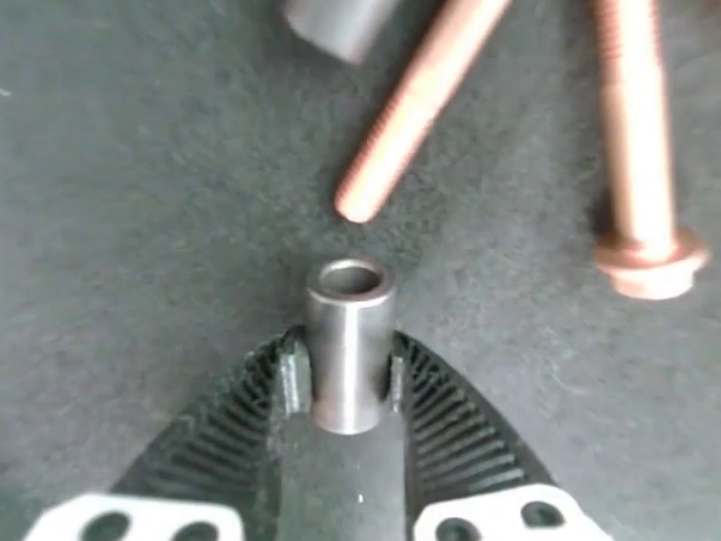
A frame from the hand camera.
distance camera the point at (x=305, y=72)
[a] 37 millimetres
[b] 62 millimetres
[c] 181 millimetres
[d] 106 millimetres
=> d
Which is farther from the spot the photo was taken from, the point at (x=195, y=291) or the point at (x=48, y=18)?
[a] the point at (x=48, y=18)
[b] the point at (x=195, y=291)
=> b
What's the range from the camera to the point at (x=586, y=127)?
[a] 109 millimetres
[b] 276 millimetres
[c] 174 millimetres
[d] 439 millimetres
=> a
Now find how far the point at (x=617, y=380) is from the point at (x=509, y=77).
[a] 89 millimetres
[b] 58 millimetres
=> a
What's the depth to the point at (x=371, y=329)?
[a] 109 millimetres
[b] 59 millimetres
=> a
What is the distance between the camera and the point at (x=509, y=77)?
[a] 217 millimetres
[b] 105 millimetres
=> b
